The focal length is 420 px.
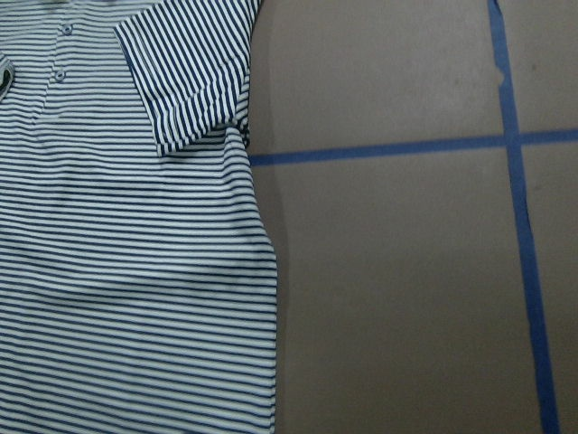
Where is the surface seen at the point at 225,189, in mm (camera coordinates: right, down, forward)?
(-53, -21, 341)

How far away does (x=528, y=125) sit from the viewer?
306 millimetres

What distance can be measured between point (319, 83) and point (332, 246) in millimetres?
141

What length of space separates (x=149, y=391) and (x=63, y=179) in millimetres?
204

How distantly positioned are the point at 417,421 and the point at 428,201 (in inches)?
5.95

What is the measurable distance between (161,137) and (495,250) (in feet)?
0.920

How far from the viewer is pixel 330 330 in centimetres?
30.1

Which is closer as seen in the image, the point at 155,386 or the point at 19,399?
the point at 155,386

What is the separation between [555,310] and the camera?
0.892ft

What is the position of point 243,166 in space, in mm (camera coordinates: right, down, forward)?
(-38, -39, 336)

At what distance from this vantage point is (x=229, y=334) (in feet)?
1.031

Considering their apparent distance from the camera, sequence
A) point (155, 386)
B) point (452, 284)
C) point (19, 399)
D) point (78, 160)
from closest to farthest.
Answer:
point (452, 284) < point (155, 386) < point (19, 399) < point (78, 160)

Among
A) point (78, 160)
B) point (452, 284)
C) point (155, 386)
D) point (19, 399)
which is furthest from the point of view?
point (78, 160)

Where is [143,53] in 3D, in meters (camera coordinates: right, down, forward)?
(-0.139, -0.153, 0.394)

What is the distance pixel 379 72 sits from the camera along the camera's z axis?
1.129ft

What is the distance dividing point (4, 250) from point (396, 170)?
0.353 metres

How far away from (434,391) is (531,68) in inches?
9.75

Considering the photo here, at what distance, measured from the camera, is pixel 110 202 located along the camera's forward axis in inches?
14.43

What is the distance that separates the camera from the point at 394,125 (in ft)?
1.081

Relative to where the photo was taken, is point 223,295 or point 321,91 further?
point 321,91

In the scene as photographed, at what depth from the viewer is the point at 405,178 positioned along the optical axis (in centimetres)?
31.7

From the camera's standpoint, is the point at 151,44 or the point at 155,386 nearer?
the point at 155,386

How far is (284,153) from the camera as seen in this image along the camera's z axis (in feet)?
1.132
